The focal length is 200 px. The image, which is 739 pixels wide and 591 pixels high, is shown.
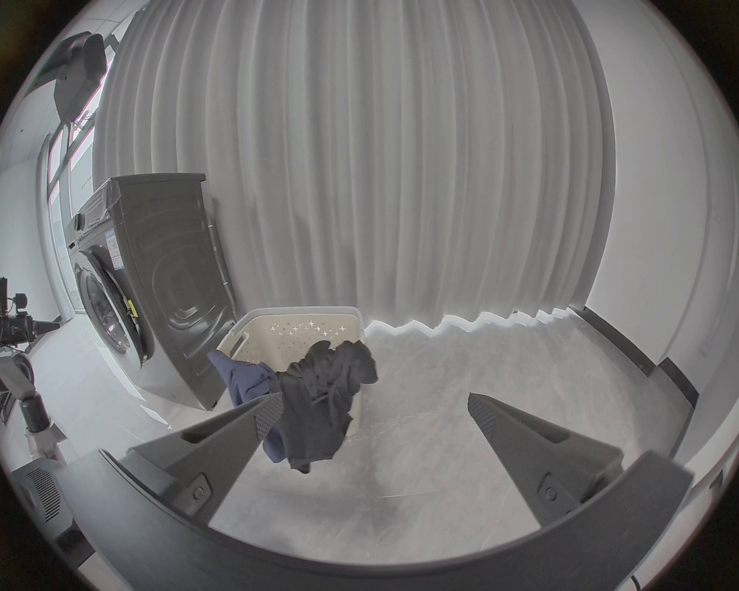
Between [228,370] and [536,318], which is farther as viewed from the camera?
[536,318]

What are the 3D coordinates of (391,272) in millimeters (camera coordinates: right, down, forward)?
(102, -108, 941)

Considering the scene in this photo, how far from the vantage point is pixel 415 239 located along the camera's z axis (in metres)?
0.862

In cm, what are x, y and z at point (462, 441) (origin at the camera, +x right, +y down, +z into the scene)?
(29.8, 46.9, 51.9)

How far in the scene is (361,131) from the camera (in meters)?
0.639

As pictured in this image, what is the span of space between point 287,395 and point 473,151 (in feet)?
3.679

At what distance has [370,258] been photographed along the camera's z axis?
88.9 cm

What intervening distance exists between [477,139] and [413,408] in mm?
1143

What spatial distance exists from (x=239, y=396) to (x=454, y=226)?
95.5cm

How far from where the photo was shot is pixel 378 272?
93.4 cm

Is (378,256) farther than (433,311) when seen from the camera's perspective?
No

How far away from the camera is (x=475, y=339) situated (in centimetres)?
96.6

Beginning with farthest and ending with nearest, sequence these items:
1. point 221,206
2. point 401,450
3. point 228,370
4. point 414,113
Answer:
1. point 221,206
2. point 414,113
3. point 401,450
4. point 228,370

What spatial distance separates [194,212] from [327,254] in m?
0.570

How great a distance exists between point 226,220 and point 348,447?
104.3 centimetres

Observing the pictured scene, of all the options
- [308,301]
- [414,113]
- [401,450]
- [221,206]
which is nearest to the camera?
[401,450]

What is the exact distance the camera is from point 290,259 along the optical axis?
939 mm

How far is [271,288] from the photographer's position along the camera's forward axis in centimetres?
92.3

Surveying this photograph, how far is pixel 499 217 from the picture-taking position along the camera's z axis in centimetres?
79.6

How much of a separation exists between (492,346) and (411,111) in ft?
3.690

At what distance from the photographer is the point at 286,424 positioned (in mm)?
399

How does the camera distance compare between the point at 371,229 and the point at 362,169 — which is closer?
the point at 362,169

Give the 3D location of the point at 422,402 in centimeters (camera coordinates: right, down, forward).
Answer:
(19.5, 39.4, 67.4)
